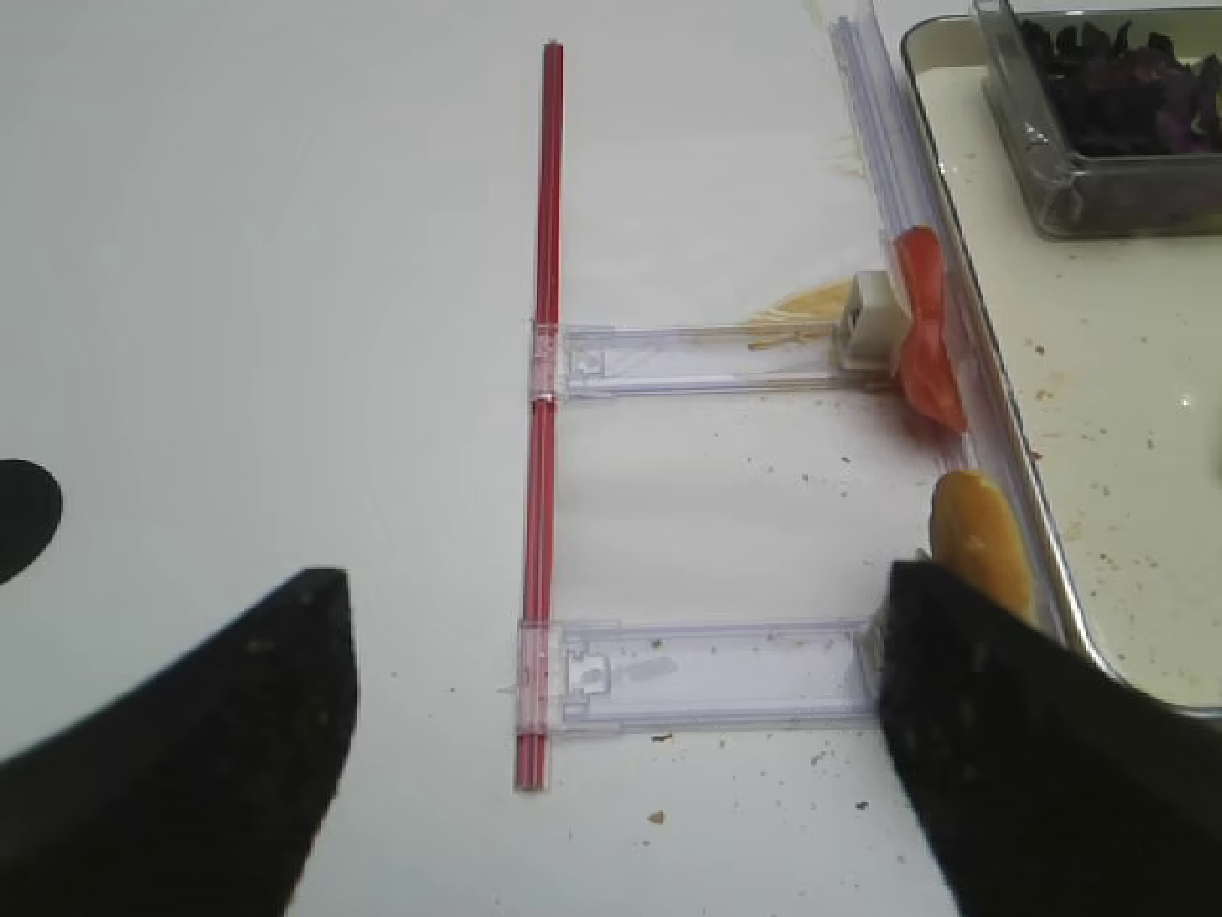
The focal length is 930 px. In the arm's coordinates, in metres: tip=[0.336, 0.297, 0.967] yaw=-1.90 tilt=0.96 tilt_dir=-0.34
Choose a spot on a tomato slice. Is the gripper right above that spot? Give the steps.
Tomato slice: at (927, 377)
Where the gripper would land: (609, 876)
Gap right in the image ≈ 0.122 m
Gap up in the image ≈ 0.164 m
Image right, in the arm's axes = (cos(yaw), sin(yaw)) = (cos(-1.90), sin(-1.90)) = (-0.323, -0.946)
Image up, in the arm's axes = (-sin(yaw), cos(yaw)) = (0.946, -0.323)
Move = gap right · image right + gap up · image up = 0.122 · (-0.323, -0.946) + 0.164 · (0.946, -0.323) = (0.116, -0.168) m
Goal = tip + move = (0.336, 0.297) + (0.116, -0.168) = (0.452, 0.129) m
Length of the move = √(0.116² + (-0.168)²) = 0.204 m
Lined up (within 0.02 m)? 0.204 ≥ 0.02, so no
